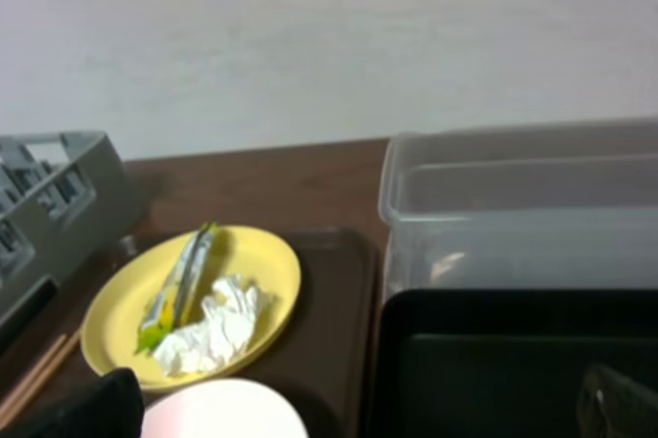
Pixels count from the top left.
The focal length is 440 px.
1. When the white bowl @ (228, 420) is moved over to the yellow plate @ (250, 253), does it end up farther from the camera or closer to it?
farther
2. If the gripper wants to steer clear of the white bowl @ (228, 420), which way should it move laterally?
right
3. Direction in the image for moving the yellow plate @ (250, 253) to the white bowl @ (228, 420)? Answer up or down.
down
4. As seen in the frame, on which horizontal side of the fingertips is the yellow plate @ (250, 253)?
left
